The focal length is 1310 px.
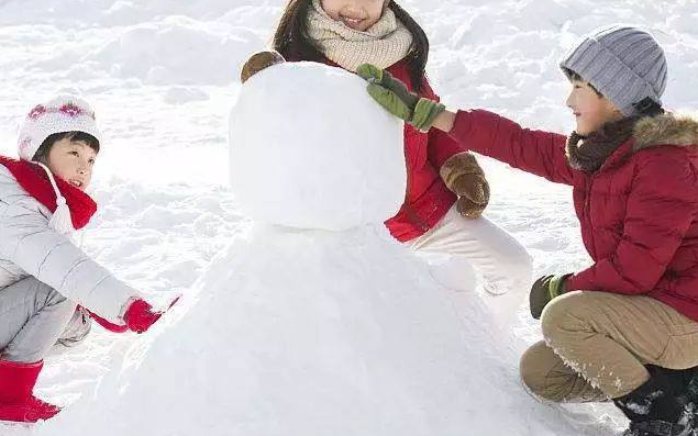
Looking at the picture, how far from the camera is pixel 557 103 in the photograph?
24.1ft

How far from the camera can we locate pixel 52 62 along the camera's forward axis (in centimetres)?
906

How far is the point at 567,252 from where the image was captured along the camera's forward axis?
5.06 meters

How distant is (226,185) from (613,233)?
10.4 ft

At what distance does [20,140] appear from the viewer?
11.4 feet

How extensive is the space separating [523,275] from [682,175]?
82cm

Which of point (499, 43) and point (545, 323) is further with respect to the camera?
point (499, 43)

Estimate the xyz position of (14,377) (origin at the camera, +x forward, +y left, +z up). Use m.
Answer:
(3.41, 0.87, -0.42)

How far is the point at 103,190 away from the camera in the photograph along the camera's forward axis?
576cm

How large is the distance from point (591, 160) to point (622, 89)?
0.18 meters

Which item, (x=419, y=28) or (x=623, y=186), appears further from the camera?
(x=419, y=28)

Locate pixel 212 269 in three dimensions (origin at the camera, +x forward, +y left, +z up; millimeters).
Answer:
(3072, 320, -121)

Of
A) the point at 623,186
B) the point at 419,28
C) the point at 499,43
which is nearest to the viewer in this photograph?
the point at 623,186

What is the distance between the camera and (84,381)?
3803mm

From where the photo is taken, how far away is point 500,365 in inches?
126

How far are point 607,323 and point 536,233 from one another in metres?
2.34

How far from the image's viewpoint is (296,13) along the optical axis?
3.48 m

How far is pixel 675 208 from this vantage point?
291 cm

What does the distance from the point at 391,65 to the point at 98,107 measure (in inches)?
187

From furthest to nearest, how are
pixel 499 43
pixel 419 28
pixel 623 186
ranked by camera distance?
pixel 499 43 > pixel 419 28 > pixel 623 186

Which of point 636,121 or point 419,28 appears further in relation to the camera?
point 419,28

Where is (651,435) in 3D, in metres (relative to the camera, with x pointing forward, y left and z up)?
(2.99, -0.68, -0.49)

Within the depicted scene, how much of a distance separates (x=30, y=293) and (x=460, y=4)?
23.1 feet
